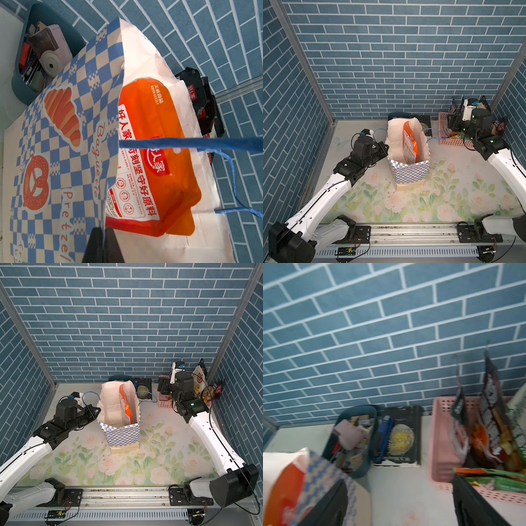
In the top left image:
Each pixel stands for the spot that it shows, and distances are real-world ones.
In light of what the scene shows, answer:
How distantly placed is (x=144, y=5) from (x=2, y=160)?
0.470m

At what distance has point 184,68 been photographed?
25.57 inches

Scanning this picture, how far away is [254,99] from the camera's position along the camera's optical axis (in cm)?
75.9

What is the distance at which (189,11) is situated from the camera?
1.547 ft

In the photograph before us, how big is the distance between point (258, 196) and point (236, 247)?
0.624 feet

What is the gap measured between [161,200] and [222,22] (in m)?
0.518

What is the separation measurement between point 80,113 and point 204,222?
208mm

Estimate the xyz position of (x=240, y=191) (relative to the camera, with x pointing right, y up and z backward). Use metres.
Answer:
(0.405, -0.215, -0.698)

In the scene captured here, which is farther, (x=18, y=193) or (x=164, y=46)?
(x=164, y=46)

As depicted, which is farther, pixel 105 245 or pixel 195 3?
pixel 195 3

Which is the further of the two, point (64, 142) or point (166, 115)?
point (166, 115)

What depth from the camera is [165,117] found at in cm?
21.4

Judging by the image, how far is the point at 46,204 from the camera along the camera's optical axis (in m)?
0.135

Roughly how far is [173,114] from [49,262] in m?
0.194

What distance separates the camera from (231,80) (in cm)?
75.3

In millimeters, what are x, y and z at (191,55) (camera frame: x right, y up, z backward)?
(195, 238, -604)

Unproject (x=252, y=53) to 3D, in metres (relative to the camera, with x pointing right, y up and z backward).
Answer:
(0.396, 0.244, -0.639)

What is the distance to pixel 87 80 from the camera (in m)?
0.124

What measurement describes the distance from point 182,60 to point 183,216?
1.737ft

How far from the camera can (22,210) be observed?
161mm

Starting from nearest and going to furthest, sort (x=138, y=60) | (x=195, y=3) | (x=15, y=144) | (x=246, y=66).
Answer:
(x=138, y=60), (x=15, y=144), (x=195, y=3), (x=246, y=66)

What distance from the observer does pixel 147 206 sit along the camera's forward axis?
0.700 ft

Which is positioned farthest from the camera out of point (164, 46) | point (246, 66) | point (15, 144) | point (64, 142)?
point (246, 66)
